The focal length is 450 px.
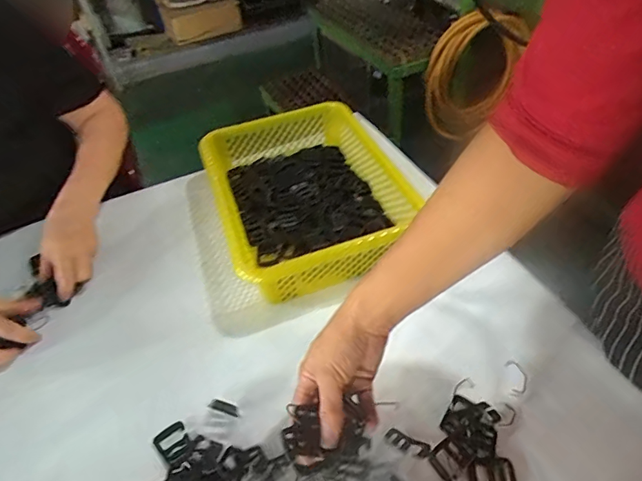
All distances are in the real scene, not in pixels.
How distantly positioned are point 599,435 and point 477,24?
1.222m

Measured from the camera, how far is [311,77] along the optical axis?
1.970 metres

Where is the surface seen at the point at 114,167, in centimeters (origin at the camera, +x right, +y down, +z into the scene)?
(-33.1, -11.7, 73.9)

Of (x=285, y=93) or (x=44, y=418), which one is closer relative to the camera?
(x=44, y=418)

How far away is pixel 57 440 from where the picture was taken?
1.621 feet

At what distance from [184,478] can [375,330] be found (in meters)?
0.235

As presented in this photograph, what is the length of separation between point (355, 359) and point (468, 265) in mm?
123

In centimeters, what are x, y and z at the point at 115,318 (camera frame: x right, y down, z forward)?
(-27.0, 10.2, 60.9)

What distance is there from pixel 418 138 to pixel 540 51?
4.441 ft

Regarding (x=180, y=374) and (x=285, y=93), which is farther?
(x=285, y=93)

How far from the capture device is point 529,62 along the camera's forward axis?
28.9cm

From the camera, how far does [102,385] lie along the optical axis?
0.541 metres

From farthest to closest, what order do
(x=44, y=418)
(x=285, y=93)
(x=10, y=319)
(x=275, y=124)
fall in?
1. (x=285, y=93)
2. (x=275, y=124)
3. (x=10, y=319)
4. (x=44, y=418)

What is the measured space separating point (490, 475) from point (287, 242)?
1.289ft

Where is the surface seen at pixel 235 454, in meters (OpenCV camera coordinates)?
(-0.086, 0.216, 0.467)

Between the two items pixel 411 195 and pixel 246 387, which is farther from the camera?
pixel 411 195

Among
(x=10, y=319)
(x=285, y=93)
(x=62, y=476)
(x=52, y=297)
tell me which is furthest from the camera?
(x=285, y=93)

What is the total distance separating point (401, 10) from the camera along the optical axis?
2.270 metres

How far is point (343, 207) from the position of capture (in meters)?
0.703

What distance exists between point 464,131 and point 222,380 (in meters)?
1.358

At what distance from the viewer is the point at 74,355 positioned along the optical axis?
57.2 centimetres

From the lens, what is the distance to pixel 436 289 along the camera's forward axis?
382 millimetres

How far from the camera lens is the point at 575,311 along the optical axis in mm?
546
